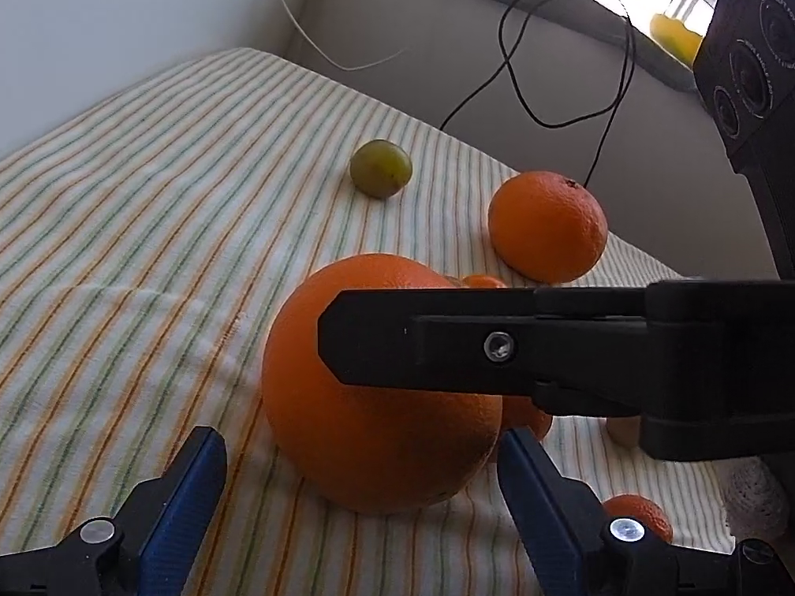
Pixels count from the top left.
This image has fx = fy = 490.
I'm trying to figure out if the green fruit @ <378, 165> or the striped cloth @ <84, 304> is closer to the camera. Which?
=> the striped cloth
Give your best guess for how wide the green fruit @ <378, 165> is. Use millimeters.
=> 32 mm
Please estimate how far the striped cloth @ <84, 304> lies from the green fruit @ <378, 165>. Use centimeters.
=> 16.9 cm
